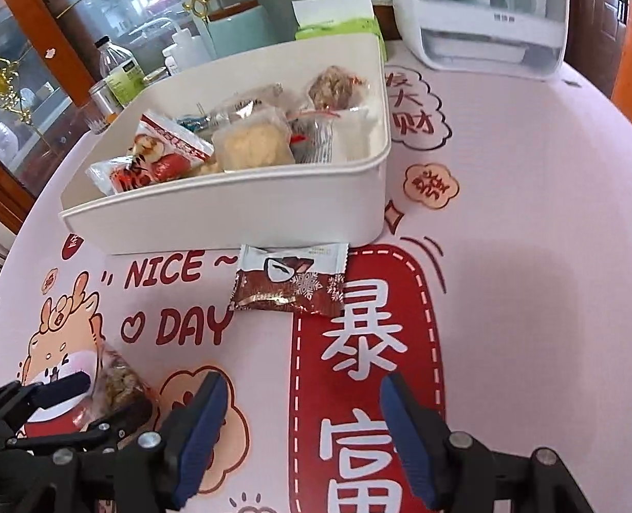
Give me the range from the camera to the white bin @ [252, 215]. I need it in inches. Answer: 7.9in
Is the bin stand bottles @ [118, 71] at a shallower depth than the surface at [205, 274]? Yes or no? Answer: no
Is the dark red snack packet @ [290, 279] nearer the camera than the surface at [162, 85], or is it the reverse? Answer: the dark red snack packet @ [290, 279]
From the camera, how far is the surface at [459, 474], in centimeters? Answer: 5.9cm
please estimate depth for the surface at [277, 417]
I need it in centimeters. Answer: 17.3cm
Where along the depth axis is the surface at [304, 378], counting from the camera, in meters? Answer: 0.185m
